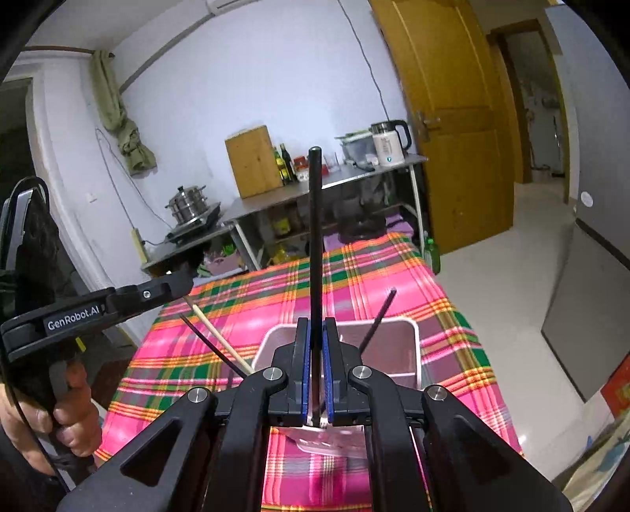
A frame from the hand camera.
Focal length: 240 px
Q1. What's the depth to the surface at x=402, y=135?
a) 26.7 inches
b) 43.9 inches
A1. b) 43.9 inches

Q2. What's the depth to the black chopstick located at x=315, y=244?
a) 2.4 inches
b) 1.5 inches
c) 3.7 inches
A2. c) 3.7 inches

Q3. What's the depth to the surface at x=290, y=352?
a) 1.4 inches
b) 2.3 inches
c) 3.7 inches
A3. c) 3.7 inches

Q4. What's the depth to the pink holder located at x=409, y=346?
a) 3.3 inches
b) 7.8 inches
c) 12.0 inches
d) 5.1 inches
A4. b) 7.8 inches

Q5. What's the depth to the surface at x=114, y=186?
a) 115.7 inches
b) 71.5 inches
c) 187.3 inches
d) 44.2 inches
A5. d) 44.2 inches

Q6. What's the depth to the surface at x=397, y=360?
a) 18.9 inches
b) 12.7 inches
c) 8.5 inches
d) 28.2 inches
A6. c) 8.5 inches

